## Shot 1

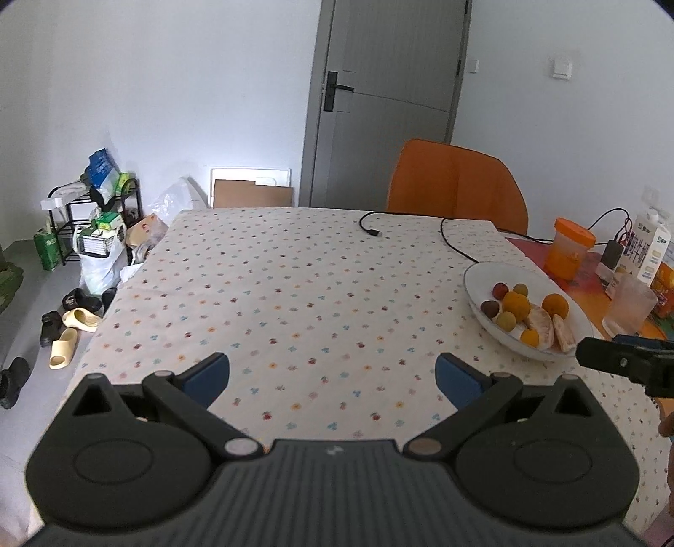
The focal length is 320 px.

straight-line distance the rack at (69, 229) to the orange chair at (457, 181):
225.2 cm
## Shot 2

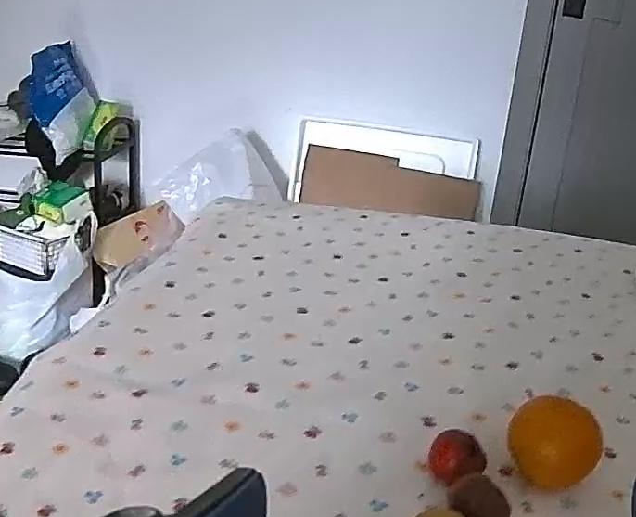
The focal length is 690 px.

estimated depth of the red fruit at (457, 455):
27.2 cm
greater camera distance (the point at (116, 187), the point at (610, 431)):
the point at (116, 187)
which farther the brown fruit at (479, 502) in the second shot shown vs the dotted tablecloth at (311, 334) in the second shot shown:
the dotted tablecloth
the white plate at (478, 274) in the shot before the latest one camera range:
41.3 cm
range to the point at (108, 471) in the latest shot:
27.8 cm
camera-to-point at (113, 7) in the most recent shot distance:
176.7 cm
